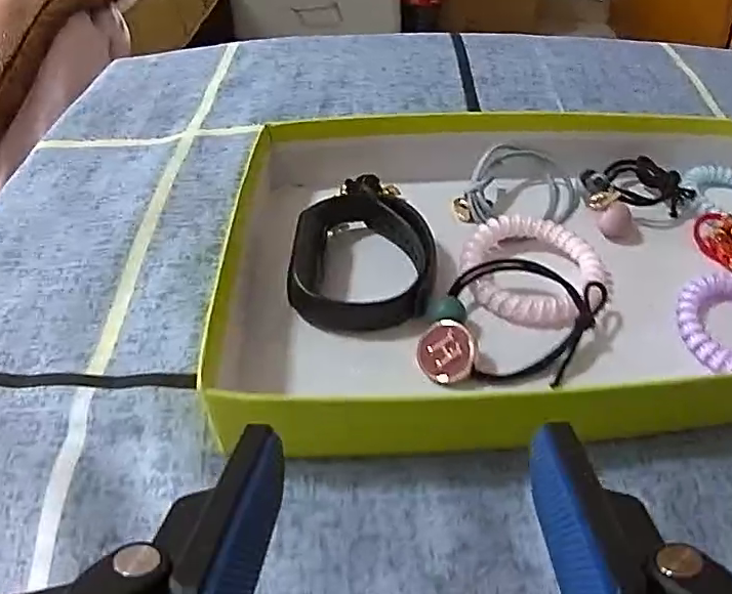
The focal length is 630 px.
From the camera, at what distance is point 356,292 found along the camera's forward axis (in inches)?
9.41

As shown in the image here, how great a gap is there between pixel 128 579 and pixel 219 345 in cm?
12.3

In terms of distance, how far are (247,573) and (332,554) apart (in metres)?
0.083

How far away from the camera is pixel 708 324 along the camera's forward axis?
0.708 ft

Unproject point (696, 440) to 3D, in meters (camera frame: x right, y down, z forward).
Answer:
(0.108, 0.048, 0.183)

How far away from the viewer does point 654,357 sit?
0.207 meters

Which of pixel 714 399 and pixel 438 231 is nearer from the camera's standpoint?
pixel 714 399

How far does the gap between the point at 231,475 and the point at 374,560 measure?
8.3cm

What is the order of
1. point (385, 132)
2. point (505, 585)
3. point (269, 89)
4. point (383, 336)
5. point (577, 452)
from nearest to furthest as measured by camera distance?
point (577, 452), point (505, 585), point (383, 336), point (385, 132), point (269, 89)

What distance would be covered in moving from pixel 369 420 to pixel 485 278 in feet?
0.277

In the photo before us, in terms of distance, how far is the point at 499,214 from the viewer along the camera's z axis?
269 mm

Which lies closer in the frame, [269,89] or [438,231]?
[438,231]

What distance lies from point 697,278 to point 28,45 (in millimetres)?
708

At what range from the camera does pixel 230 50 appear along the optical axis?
0.409 meters

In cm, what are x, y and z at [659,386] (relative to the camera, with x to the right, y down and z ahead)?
(8.2, 2.6, 16.3)

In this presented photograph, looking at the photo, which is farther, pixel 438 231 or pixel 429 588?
pixel 438 231

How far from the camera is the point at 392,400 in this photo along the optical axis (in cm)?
16.5

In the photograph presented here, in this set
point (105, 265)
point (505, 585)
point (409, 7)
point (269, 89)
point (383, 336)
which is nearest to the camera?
point (505, 585)

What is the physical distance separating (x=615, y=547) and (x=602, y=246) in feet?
0.622

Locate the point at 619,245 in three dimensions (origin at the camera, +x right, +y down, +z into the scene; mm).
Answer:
(107, -21, 250)

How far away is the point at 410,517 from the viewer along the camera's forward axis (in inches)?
6.89

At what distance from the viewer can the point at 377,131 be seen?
0.276m

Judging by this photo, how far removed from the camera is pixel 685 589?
0.069 meters
